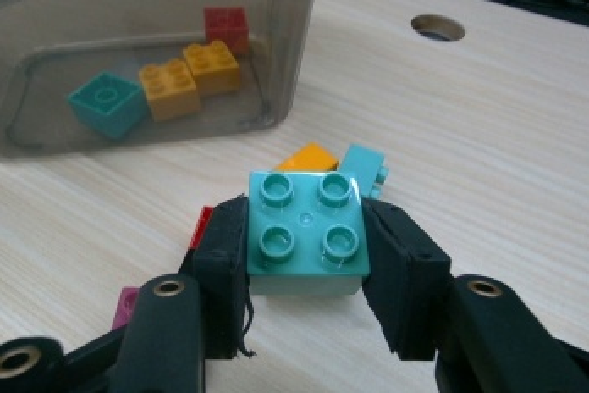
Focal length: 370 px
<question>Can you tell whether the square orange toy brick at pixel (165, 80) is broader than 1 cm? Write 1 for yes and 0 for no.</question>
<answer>1</answer>
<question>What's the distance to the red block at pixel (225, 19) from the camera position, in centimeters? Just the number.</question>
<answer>17.2</answer>
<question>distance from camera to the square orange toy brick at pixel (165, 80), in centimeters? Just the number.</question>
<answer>19.4</answer>
